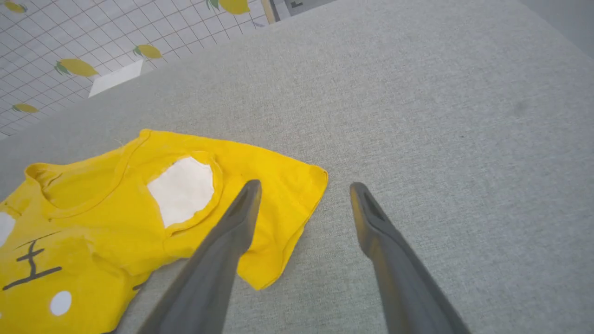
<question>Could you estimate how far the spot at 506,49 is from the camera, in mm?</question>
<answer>217</answer>
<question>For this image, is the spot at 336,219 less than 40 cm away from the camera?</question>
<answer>yep</answer>
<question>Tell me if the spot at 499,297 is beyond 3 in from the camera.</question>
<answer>yep</answer>
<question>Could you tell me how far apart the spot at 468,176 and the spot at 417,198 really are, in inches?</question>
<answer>1.7</answer>
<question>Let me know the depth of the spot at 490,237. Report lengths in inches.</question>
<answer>6.2</answer>
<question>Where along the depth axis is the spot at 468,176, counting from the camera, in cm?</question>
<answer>17.5</answer>
